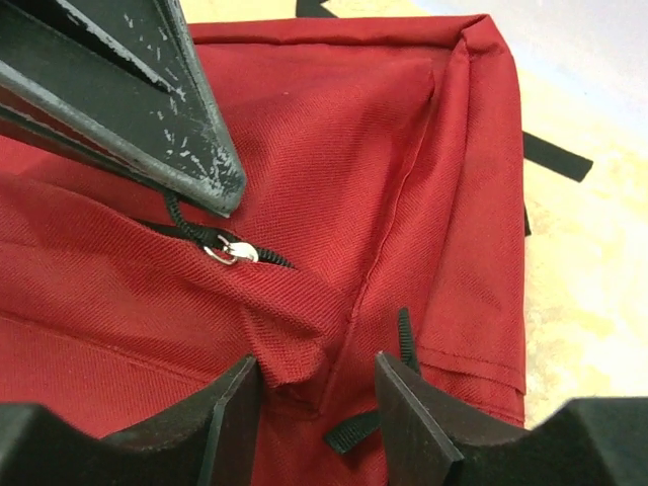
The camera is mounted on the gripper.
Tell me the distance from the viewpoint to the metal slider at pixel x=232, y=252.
14.1 centimetres.
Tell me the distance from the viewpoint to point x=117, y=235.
15.1 centimetres.
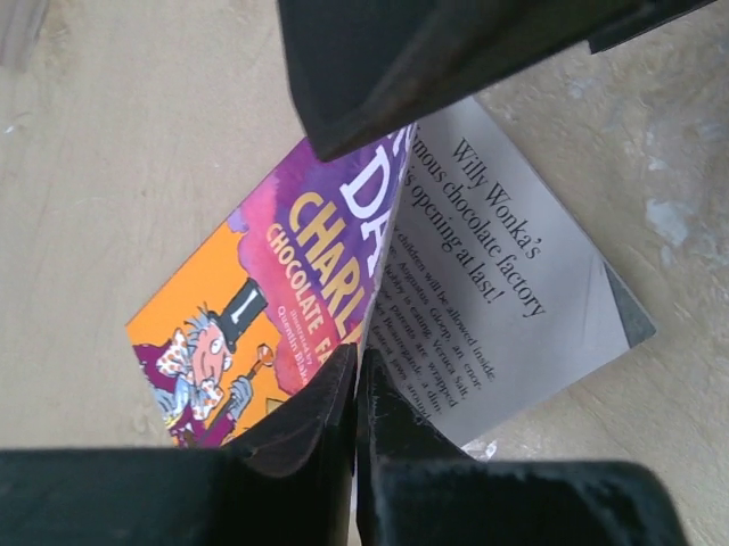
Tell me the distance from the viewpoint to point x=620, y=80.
15.4 centimetres.
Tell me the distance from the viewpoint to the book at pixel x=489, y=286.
16.9 centimetres.
